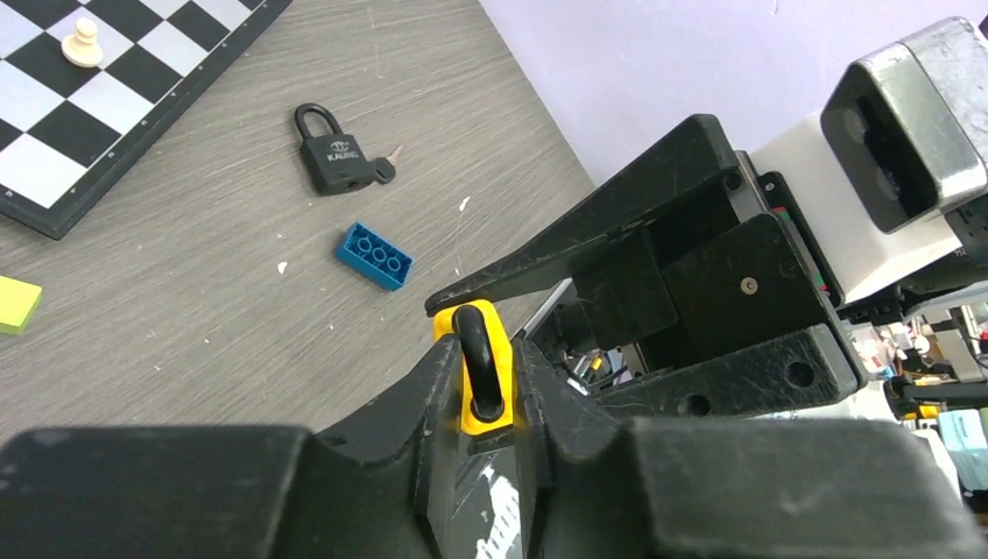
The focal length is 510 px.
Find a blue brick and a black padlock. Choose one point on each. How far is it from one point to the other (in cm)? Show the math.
Blue brick: pixel (365, 250), depth ≈ 44.3 cm
Black padlock: pixel (340, 169), depth ≈ 44.9 cm
Difference across the image ≈ 7.7 cm
Depth difference = 44.9 − 44.3 = 0.6 cm
Total distance = √(difference across the image² + depth difference²) = √(7.7² + 0.6²) = 7.7 cm
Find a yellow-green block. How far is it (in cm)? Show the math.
Position in the image: (19, 294)
Edge pixels: (20, 282), (20, 332)
Apparent span = 332 − 282 = 50 px
Real span ≈ 2.8 cm
Depth = focal length × real span / apparent span = 510 × 2.8 / 50 = 28.6 cm
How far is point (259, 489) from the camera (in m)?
0.032
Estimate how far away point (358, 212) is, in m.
0.477
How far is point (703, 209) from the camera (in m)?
0.182
